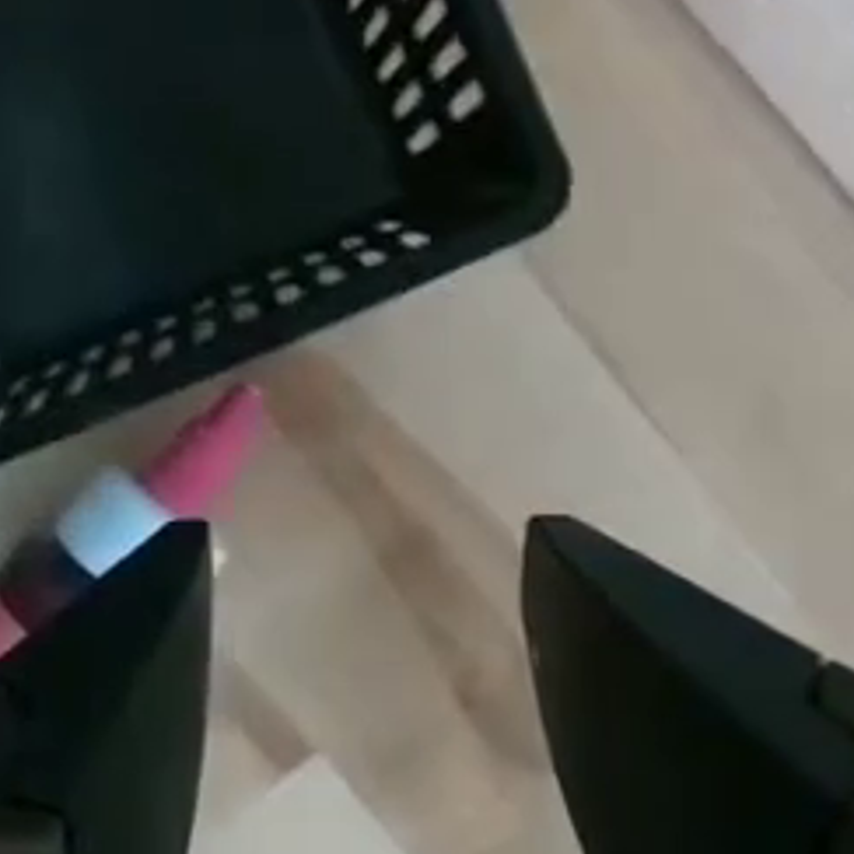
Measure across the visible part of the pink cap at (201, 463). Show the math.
Actual size ≈ 2.5 cm
Edge pixels: (161, 504), (260, 405)
Size in the image = √((260 - 161)² + (504 - 405)²) = 140 px
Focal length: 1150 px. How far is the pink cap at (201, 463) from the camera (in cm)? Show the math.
Distance from the camera = focal length · actual size / size in the image = 1150 · 2.5 / 140 = 20.5 cm
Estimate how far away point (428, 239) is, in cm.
17.1
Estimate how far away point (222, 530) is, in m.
0.218
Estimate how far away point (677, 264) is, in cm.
21.6
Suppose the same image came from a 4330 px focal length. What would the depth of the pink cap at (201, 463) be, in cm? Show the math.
Distance from the camera = focal length · actual size / size in the image = 4330 · 2.5 / 140 = 77.3 cm
